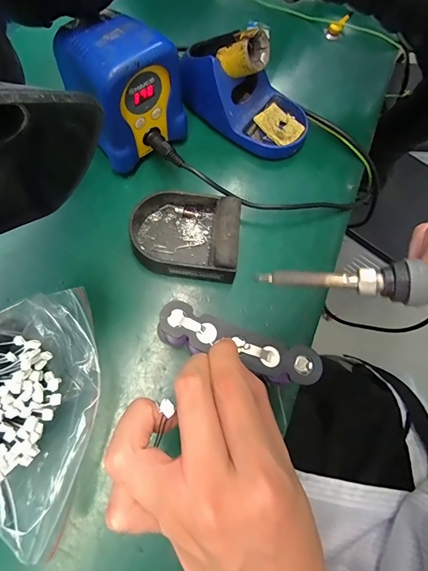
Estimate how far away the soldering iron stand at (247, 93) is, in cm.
35.4
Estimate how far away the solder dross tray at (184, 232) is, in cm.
31.5
